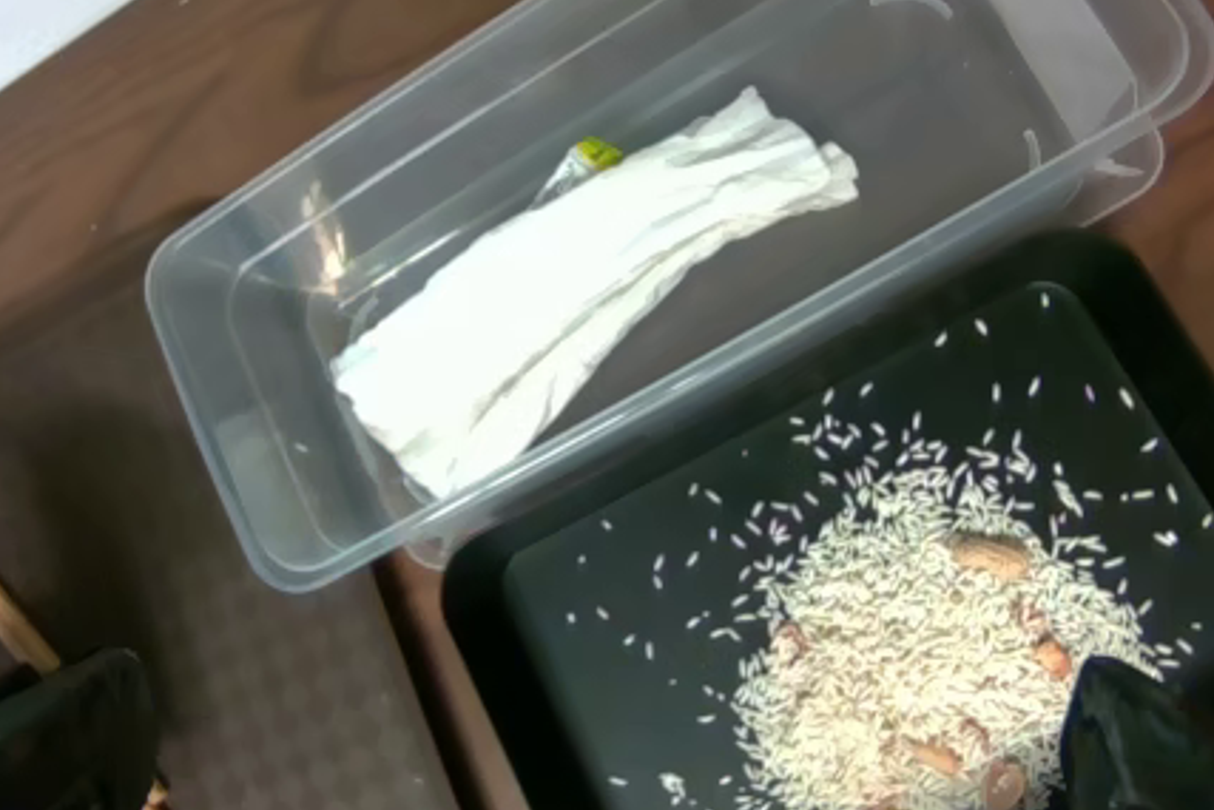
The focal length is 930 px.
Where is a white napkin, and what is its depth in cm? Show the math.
Location: (464, 373)
Edge pixels: (377, 438), (791, 123)
Span in the image = sqrt((791 - 377)^2 + (438 - 123)^2) = 520 px
Real span ≈ 19.5 cm
Depth = focal length * real span / span in the image = 930 * 19.5 / 520 = 34.9 cm
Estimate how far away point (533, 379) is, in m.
0.351
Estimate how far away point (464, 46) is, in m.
0.298
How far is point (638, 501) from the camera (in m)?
0.367
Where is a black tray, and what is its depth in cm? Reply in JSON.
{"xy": [595, 706], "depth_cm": 36.5}
